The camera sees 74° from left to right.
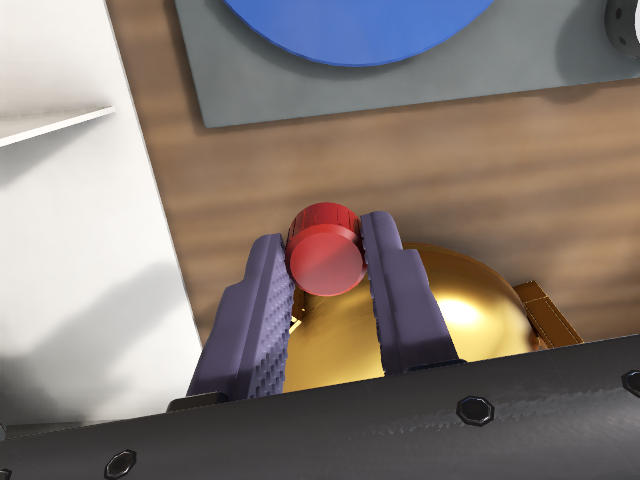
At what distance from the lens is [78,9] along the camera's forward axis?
222 mm

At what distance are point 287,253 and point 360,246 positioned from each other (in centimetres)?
2.4

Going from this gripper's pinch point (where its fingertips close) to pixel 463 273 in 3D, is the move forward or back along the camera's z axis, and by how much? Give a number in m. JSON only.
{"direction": "forward", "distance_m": 0.087}

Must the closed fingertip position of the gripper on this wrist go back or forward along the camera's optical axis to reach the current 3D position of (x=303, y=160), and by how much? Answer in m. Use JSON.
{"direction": "forward", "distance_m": 0.108}

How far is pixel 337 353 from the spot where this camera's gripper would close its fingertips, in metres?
0.10

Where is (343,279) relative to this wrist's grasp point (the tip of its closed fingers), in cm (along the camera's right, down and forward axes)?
(0.6, 1.1, -0.9)

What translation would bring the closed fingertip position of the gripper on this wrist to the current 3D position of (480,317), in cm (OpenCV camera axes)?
(8.4, 3.9, 7.6)

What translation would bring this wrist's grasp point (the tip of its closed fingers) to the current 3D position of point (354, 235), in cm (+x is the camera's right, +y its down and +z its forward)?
(0.9, -0.4, -1.5)

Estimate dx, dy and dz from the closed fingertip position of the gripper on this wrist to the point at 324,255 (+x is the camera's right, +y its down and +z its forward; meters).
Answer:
(-0.001, 0.002, -0.013)

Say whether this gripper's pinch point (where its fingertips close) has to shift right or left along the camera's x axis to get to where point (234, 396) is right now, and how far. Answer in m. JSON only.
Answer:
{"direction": "left", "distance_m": 0.020}

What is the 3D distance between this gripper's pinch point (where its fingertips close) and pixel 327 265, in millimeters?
13

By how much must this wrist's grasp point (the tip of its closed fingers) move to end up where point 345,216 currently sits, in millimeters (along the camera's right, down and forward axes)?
(6, -11, -7)

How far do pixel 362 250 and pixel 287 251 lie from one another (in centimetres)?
2.5

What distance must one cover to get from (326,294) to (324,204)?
0.103ft

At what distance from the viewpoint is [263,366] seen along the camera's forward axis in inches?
3.87

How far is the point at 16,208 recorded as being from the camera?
27.4cm

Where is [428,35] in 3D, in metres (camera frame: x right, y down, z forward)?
(0.052, -0.098, 0.206)

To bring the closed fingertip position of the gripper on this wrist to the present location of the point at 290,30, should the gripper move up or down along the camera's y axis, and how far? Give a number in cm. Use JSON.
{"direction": "up", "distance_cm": 10.5}

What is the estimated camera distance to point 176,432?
2.54 inches

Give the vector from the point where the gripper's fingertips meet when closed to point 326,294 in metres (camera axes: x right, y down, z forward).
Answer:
(0.000, 0.016, -0.006)
